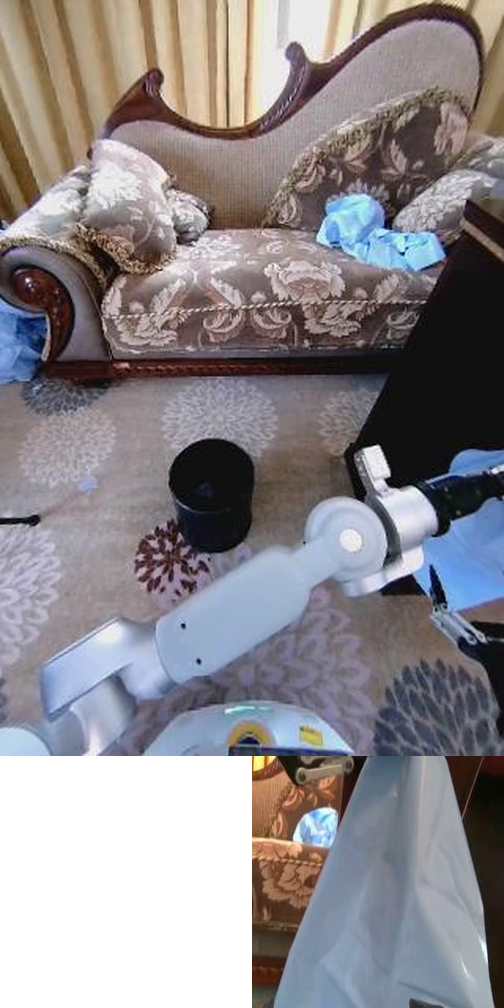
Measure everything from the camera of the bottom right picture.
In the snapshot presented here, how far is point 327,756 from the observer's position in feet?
0.782

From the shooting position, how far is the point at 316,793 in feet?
5.119

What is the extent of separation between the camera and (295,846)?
98.7 centimetres

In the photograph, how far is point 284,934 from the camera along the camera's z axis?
1.011 m

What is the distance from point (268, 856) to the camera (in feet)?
3.011

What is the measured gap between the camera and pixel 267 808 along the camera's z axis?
170.1cm

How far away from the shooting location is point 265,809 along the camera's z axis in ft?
5.547

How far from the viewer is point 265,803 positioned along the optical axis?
1.697 m

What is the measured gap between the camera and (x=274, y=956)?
1.012m
